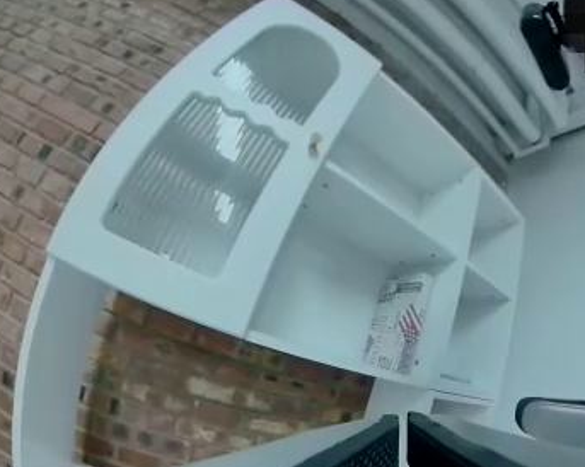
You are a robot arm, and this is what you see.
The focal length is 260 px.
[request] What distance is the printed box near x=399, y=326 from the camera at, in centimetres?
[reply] 53.8 cm
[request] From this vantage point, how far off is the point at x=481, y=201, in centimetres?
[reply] 68.9 cm
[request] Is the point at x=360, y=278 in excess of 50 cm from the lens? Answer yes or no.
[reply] yes
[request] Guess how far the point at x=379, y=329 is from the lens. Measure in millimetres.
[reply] 614 mm
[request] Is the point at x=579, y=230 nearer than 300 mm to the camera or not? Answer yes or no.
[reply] no
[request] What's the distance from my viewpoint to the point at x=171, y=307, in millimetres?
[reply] 334 mm
